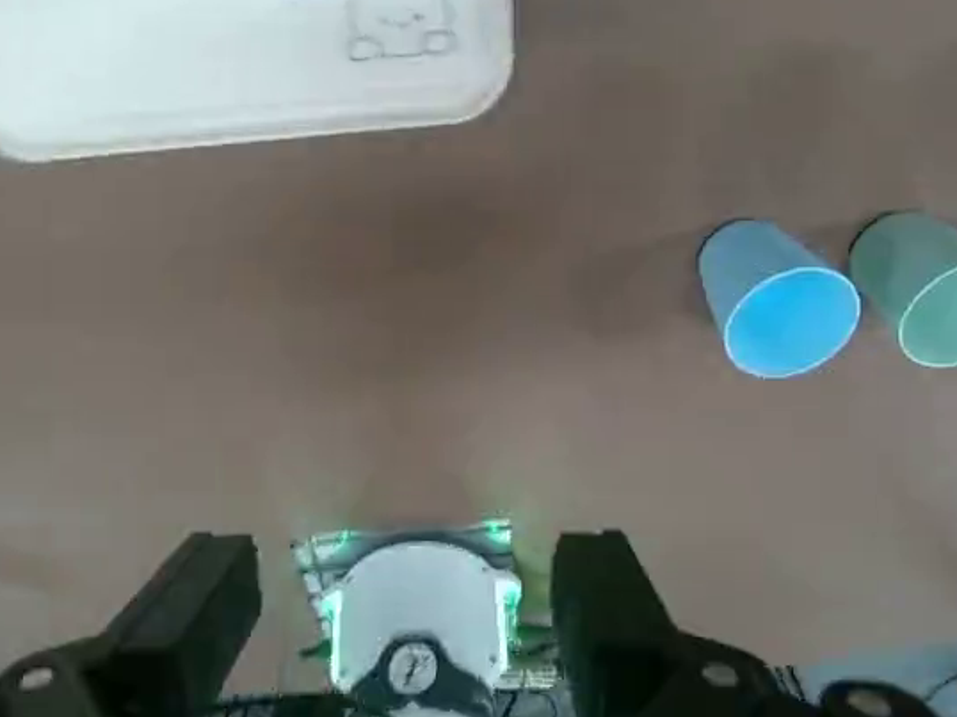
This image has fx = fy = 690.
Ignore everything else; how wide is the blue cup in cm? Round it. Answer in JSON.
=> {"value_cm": 7}
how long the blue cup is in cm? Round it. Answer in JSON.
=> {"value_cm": 10}
